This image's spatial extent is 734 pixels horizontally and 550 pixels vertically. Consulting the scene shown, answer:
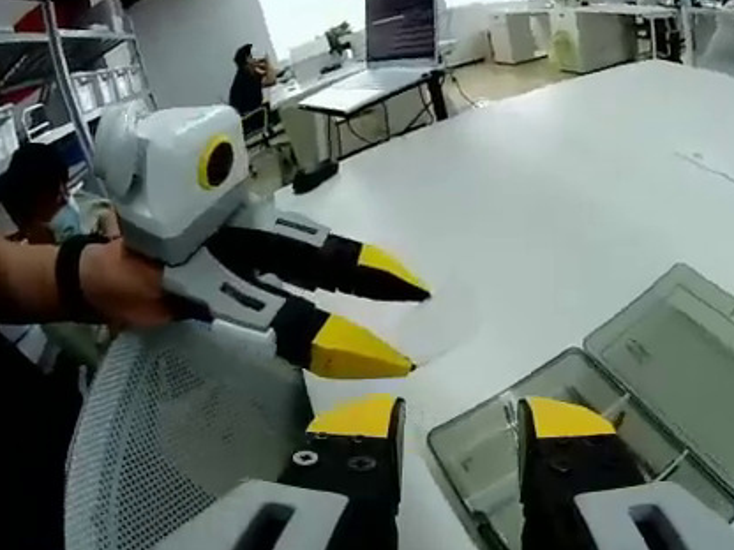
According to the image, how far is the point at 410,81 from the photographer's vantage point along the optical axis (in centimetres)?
72.4

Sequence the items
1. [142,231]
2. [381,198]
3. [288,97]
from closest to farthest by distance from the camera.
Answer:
[142,231] < [381,198] < [288,97]

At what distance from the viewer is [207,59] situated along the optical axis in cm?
376.9

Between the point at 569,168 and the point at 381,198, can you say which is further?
the point at 381,198

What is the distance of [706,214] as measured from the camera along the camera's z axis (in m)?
0.292

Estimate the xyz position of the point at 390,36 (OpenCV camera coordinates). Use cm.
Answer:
(3.6, -62.8, 84.4)

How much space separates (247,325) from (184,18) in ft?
16.659

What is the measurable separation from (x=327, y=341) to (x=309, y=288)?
7.3cm

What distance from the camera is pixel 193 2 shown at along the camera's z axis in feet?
10.977

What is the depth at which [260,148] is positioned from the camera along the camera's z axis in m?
4.607

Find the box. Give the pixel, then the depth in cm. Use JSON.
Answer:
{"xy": [710, 378], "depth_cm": 15.8}

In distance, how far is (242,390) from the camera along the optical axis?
0.959 ft

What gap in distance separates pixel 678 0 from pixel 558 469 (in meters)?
5.022

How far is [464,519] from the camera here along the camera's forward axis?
0.201 metres

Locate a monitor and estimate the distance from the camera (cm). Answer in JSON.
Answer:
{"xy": [401, 16], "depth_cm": 77.2}

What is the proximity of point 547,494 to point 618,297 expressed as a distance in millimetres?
289

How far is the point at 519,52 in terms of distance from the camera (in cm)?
394.9

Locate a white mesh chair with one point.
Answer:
(179, 448)

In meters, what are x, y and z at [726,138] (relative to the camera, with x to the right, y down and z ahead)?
(0.587, -0.218, 0.371)

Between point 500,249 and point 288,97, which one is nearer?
point 500,249
